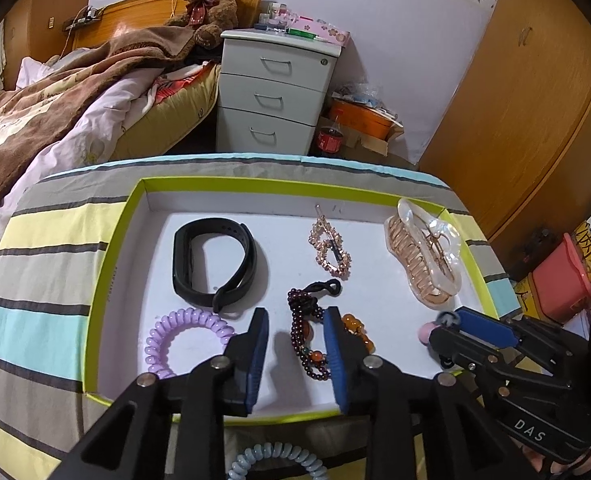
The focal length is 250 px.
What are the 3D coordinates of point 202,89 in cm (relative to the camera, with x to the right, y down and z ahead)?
(-31.6, -51.8, 69.1)

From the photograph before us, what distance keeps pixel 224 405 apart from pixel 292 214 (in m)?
0.157

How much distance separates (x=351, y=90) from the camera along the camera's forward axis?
101.9 centimetres

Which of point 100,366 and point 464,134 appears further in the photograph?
point 464,134

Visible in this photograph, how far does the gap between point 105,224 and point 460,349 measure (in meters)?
0.269

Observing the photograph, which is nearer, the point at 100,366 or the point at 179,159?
the point at 100,366

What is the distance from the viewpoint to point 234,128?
2.880ft

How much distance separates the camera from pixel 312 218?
0.206 m

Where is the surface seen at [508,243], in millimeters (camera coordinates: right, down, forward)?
(666, 0, 563)

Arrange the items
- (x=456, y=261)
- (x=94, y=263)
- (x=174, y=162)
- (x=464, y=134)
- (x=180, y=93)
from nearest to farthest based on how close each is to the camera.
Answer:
1. (x=94, y=263)
2. (x=456, y=261)
3. (x=174, y=162)
4. (x=180, y=93)
5. (x=464, y=134)

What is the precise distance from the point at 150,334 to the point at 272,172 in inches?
7.04

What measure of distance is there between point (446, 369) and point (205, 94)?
93.3 centimetres

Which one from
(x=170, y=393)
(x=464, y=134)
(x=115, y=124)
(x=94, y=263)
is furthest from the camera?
(x=464, y=134)

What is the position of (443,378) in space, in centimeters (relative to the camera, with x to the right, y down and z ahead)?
(5.1, 4.6, 6.3)

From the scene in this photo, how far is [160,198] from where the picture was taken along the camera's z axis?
0.166m

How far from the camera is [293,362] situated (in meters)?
0.130

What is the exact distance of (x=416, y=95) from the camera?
1.006m

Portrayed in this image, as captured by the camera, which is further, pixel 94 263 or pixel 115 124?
pixel 115 124

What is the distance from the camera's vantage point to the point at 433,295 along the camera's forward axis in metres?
0.163

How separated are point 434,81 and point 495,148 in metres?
0.589

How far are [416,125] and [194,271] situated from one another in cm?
137.8

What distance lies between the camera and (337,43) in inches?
30.80

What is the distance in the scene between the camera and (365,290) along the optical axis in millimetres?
173
